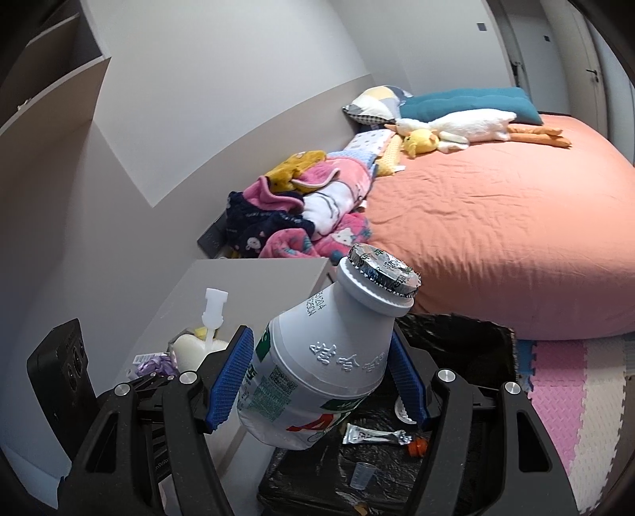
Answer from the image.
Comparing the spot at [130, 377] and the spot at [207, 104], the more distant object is the spot at [207, 104].
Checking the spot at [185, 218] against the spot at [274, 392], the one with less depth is the spot at [274, 392].
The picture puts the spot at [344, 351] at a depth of 0.094 m.
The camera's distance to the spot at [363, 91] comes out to 1.757 m.
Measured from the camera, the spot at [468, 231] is 0.679 m away.
